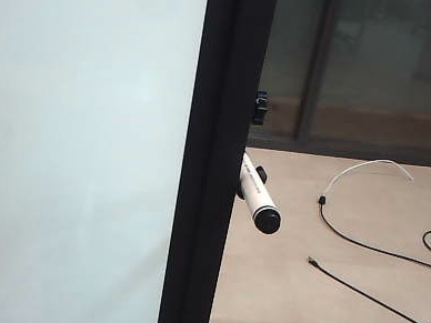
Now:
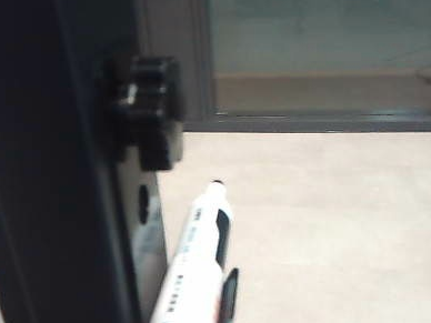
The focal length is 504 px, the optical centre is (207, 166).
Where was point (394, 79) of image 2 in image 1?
hidden
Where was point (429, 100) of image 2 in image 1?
[275, 123]
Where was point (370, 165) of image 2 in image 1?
hidden
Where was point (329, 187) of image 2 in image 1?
hidden
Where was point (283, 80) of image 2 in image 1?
hidden
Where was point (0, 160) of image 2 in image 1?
[221, 119]
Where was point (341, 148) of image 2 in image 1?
hidden
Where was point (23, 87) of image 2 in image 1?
[237, 100]
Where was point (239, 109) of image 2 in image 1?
hidden
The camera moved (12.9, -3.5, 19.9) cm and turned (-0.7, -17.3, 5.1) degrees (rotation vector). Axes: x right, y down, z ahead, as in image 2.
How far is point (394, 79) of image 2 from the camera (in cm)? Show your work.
Match in image 1: hidden, so can't triangulate
Depth ≈ 201.8 cm
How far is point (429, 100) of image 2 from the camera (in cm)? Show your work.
Match in image 1: (275, 123)
Lens distortion: small
Corrected for the turn = (275, 123) rotated by (0.7, 17.3, -5.1) degrees = (437, 99)
Shift in x = 437 - 429 = 8 px, too small to triangulate
Depth ≈ 204.6 cm
